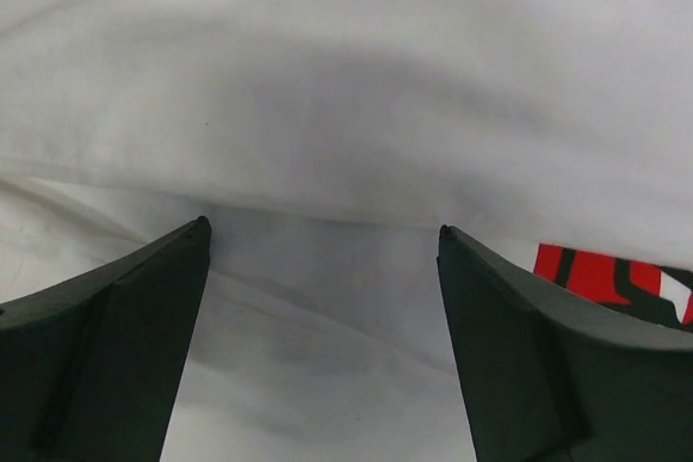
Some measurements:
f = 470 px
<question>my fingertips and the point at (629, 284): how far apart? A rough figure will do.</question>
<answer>The straight-line distance between the gripper tips and the point at (629, 284) is 132 mm.</answer>
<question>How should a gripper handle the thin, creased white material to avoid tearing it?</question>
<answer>Pinch gently and lift slowly.</answer>
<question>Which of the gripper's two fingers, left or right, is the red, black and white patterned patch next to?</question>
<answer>Right</answer>
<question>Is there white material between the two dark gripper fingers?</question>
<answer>Yes, there is.</answer>
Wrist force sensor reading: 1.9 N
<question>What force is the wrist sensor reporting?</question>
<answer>1.9 N</answer>
